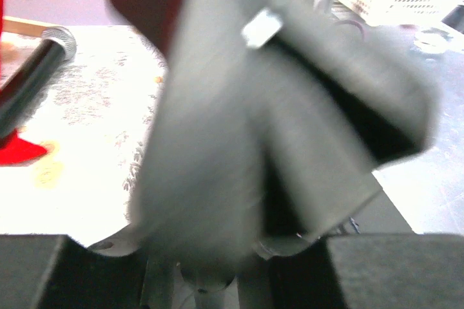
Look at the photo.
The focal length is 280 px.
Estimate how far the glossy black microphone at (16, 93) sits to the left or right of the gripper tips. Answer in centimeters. Should be 22.7 cm to the left.
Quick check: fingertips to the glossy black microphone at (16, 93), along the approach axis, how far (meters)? I'd say 0.183 m.
